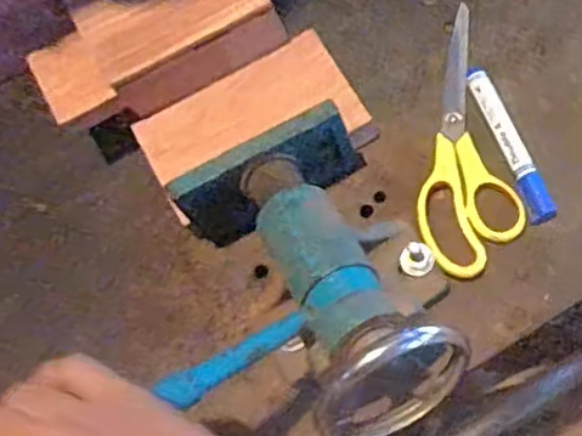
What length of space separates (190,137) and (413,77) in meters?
0.178

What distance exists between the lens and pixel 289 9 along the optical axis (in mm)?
604

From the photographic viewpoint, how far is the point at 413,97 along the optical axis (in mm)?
559

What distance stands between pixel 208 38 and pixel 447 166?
0.195 m

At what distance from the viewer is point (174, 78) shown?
0.562m

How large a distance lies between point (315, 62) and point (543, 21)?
0.632 feet

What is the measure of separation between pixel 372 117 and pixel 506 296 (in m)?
0.177

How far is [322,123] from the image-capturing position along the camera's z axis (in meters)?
0.498

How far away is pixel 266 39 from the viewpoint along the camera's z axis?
0.567 metres

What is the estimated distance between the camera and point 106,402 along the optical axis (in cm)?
33.8

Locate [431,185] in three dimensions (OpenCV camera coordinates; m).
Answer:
(0.108, -0.025, 0.525)

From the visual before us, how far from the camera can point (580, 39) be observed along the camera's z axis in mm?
545

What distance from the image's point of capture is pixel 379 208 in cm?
53.7

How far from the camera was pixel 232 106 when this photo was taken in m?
0.570

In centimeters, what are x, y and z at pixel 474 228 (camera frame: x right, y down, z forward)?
(13.5, 0.8, 50.0)

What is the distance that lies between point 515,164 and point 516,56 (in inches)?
4.07

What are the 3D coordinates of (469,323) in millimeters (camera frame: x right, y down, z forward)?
(126, 75, 479)
